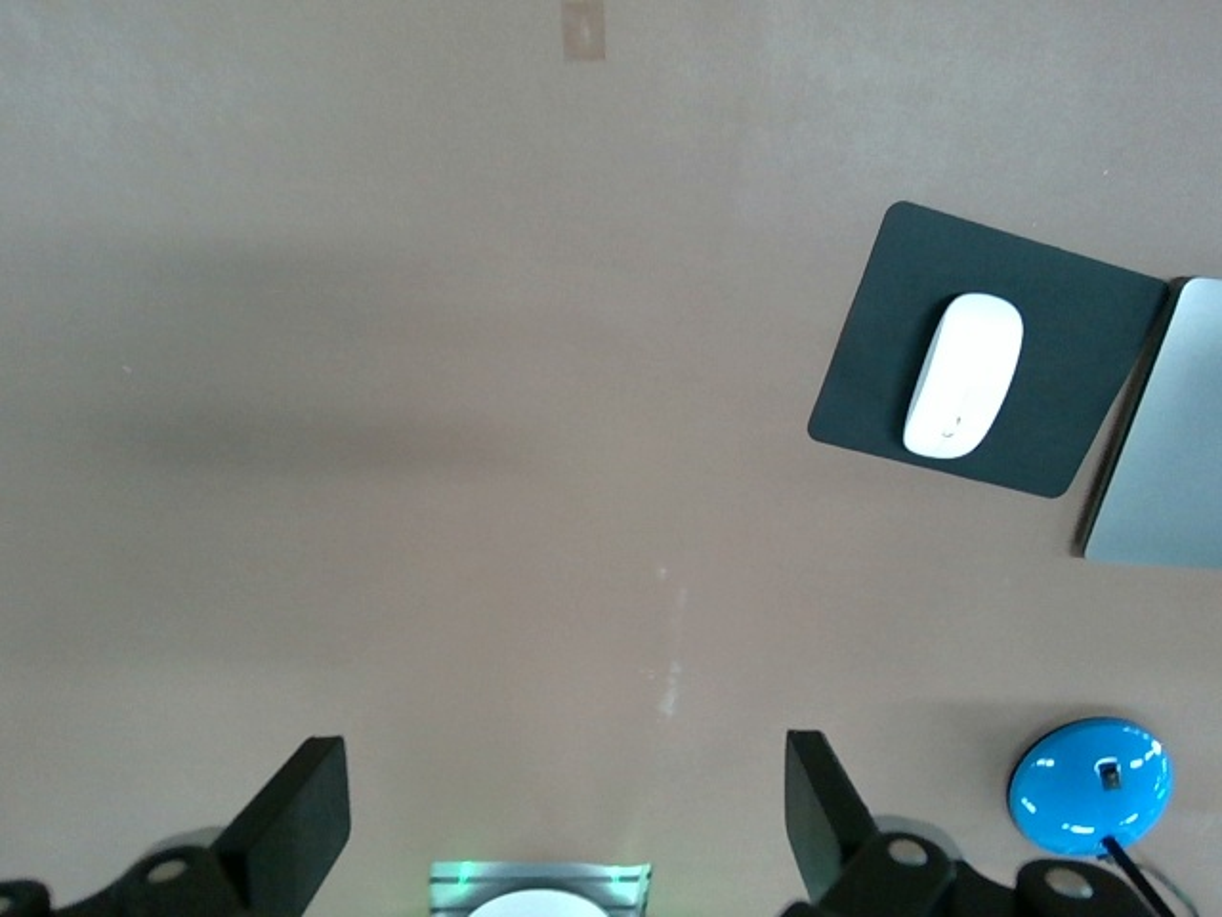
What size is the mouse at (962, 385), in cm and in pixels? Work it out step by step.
True size ≈ 10.8 cm
Opposite edges: (939, 457), (992, 296)
Apparent size = √((992 − 939)² + (457 − 296)²) = 169 px
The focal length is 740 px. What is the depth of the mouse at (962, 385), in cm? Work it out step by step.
Distance from the camera = focal length × true size ÷ apparent size = 740 × 10.8 ÷ 169 = 47.3 cm
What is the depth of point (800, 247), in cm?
46.1
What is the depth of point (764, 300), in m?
0.472
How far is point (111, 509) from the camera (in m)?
0.499
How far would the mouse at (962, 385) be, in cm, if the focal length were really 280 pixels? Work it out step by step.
Distance from the camera = focal length × true size ÷ apparent size = 280 × 10.8 ÷ 169 = 17.9 cm
